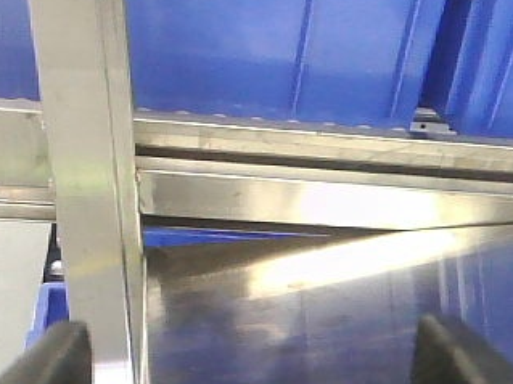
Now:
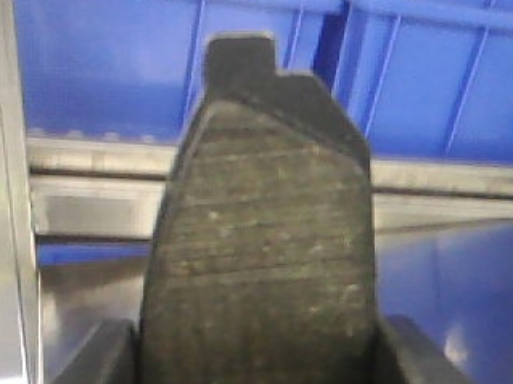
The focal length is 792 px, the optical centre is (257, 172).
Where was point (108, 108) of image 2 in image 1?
[217, 86]
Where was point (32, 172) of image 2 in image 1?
[139, 152]
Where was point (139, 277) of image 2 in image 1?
[244, 263]
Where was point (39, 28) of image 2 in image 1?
[148, 2]
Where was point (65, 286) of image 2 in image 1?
[170, 271]
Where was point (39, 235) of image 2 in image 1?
[145, 217]
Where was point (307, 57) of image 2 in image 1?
[430, 27]
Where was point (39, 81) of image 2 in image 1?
[147, 58]
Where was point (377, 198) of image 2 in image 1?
[505, 186]
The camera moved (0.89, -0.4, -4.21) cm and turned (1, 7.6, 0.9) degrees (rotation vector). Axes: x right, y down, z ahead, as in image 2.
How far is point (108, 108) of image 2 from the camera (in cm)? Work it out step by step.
In image 1: (217, 86)
Lens distortion: small
Without the rotation = (217, 86) rotated by (-1, -7.6, -0.9) degrees = (109, 100)
Disparity in y = 100 − 108 = -8 px, too small to triangulate
Depth ≈ 79.2 cm
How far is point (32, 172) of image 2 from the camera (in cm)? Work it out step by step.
In image 1: (139, 152)
Lens distortion: small
Without the rotation = (139, 152) rotated by (-1, -7.6, -0.9) degrees = (29, 168)
Disparity in y = 168 − 172 = -4 px, too small to triangulate
Depth ≈ 69.5 cm
